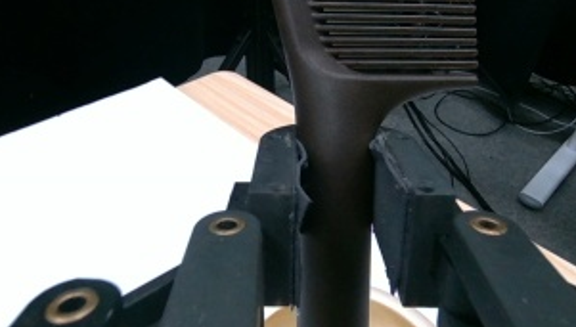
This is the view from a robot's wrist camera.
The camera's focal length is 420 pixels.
- the spot at (240, 266)/the spot at (356, 39) farther from lens: The spot at (356, 39)
- nearer item, the spot at (376, 178) vs the spot at (255, 197): The spot at (255, 197)
- the dark brown comb at (333, 157) camera distance: 4 inches
- sensor-to-spot at (377, 12) distance: 3 inches
- Euclidean the spot at (356, 39)–the dark brown comb at (333, 157): 1 inch
- estimated depth of the spot at (460, 16): 3 inches
- the spot at (295, 18) camera depth: 3 inches
